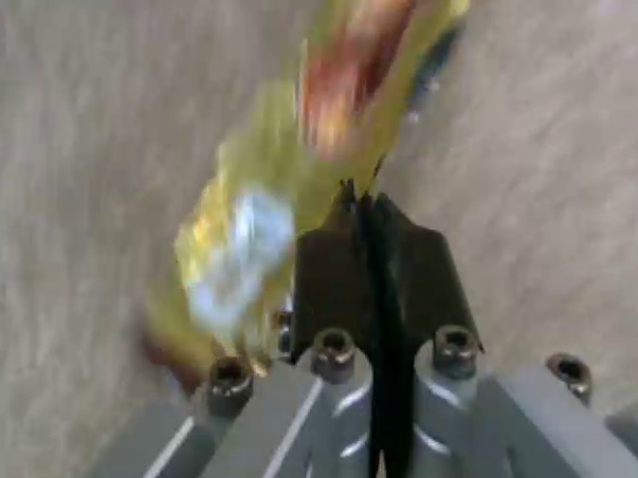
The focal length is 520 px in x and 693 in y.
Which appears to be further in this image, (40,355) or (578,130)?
(578,130)

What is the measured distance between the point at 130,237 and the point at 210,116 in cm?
3.9

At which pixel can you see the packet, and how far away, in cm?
[356,63], 16.5 cm

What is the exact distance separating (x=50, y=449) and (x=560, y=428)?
124 millimetres

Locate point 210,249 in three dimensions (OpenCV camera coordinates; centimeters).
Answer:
(-3.2, 0.2, 15.2)

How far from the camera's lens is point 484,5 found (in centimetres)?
18.8

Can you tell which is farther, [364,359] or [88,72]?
[88,72]

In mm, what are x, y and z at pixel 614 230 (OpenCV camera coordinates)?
(96, -2, 168)

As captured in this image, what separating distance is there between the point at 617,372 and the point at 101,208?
0.526 ft

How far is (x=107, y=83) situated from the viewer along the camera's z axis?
0.547ft

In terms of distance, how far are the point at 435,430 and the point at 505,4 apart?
0.14 m

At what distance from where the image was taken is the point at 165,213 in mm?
157

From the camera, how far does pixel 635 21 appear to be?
0.19 m

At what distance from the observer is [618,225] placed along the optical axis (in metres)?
0.17

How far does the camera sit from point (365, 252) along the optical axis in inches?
4.75

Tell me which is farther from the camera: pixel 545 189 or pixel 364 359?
pixel 545 189

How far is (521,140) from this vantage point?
0.17m

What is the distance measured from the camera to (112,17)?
0.569 ft
